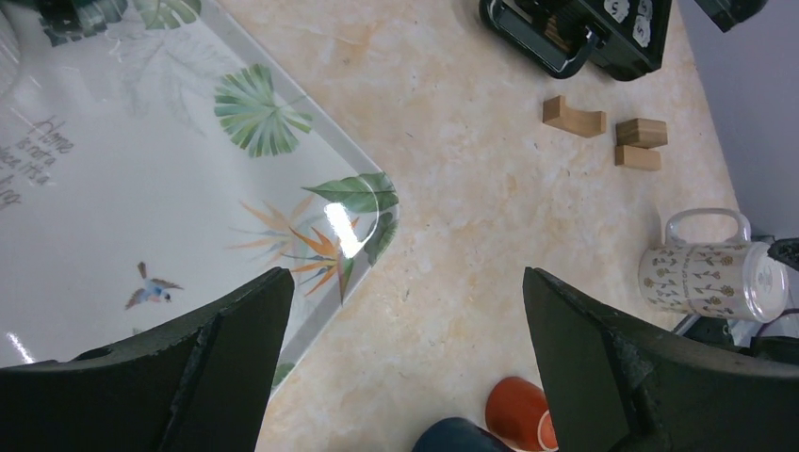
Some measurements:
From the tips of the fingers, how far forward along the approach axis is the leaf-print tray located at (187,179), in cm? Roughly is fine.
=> Roughly 13 cm.
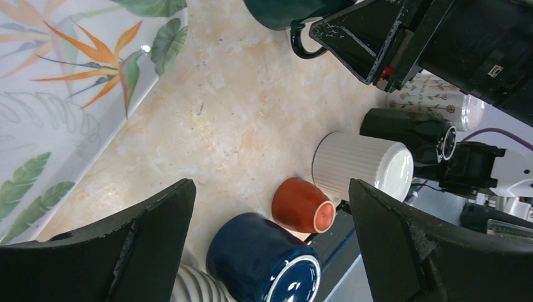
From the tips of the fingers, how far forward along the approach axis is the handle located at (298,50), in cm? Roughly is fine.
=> Roughly 18 cm.
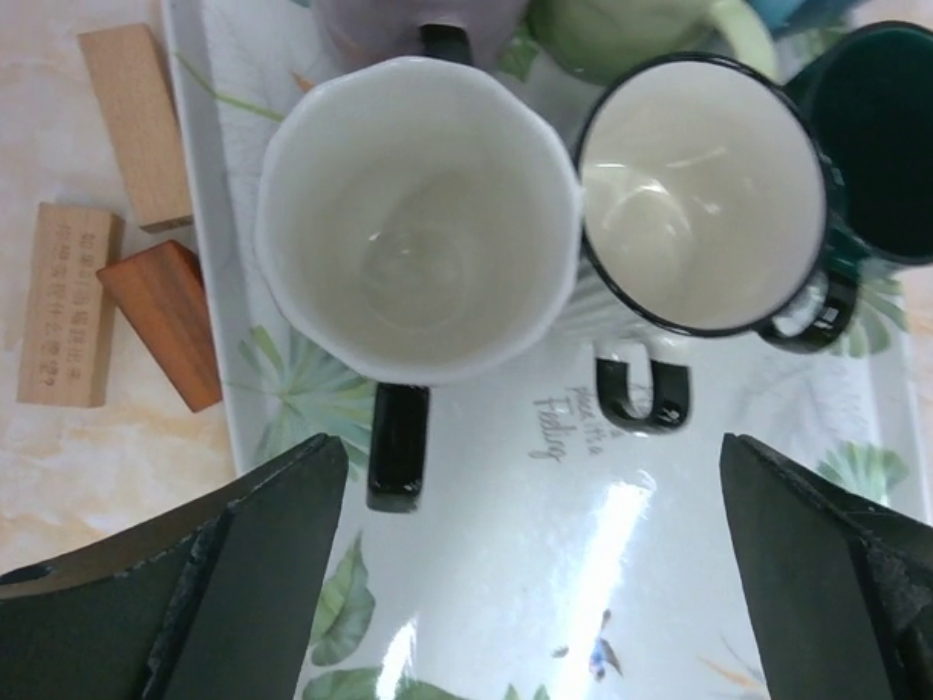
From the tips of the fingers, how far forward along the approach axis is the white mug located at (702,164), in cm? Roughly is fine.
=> Roughly 13 cm.
